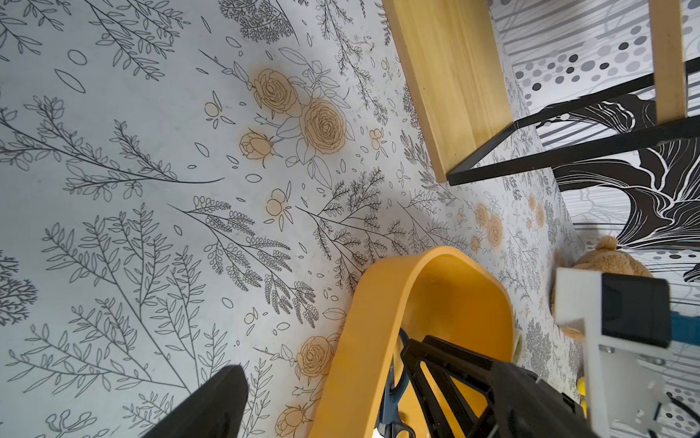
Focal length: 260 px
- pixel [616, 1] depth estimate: 328 millimeters
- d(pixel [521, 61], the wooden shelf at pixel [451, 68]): 230 millimeters
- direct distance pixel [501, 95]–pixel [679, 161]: 343 millimeters
